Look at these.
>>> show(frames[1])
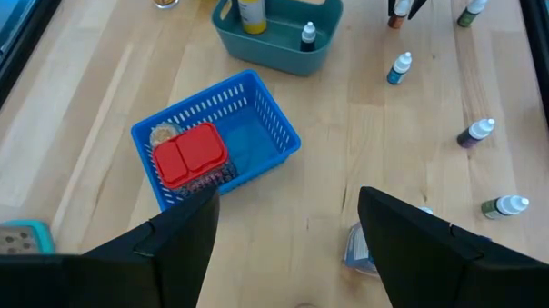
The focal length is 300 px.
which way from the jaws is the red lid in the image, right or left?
Left
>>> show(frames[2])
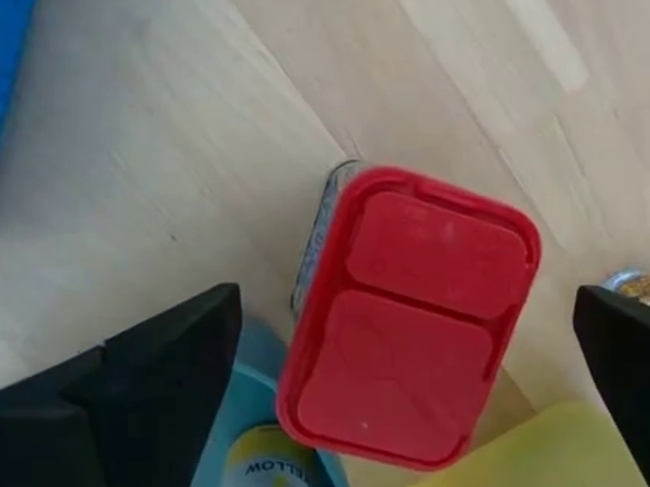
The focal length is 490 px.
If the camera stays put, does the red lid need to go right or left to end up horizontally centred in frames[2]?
Left
